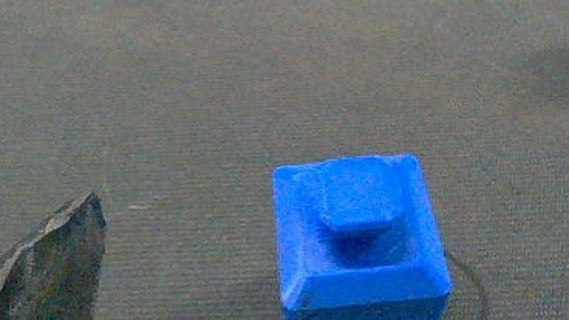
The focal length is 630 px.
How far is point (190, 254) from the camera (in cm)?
25.1
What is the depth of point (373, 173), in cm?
16.7
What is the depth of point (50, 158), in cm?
28.8
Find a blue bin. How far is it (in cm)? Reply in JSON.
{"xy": [364, 266], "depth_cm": 16.4}
